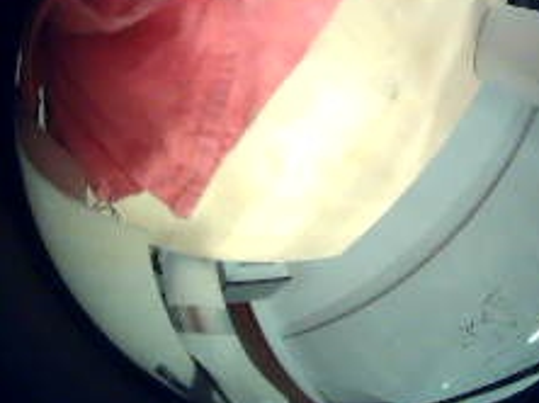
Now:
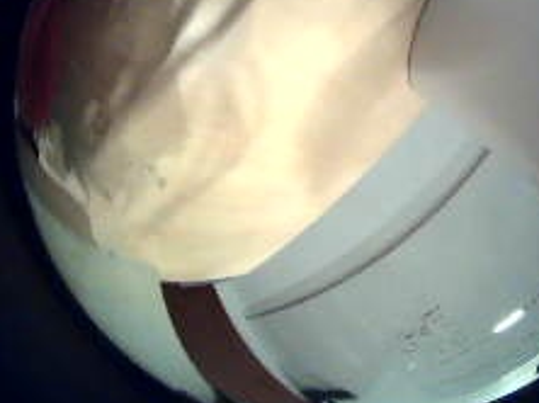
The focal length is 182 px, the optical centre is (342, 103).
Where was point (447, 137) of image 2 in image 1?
[487, 134]
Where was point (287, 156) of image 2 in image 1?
[433, 97]
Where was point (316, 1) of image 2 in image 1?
[455, 23]
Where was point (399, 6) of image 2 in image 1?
[473, 27]
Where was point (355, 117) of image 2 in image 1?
[455, 82]
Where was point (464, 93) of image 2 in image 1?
[504, 63]
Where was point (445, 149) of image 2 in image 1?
[487, 144]
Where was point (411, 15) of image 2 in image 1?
[476, 31]
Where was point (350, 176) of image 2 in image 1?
[443, 134]
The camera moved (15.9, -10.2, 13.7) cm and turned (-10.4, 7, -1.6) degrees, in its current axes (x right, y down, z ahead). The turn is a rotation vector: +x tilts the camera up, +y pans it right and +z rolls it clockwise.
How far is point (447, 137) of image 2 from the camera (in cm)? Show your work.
Match in image 1: (487, 134)
Lens distortion: too large to triangulate
Estimated depth ~ 62.2 cm
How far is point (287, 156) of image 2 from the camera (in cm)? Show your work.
Match in image 1: (433, 97)
Lens distortion: too large to triangulate
Estimated depth ~ 14.7 cm
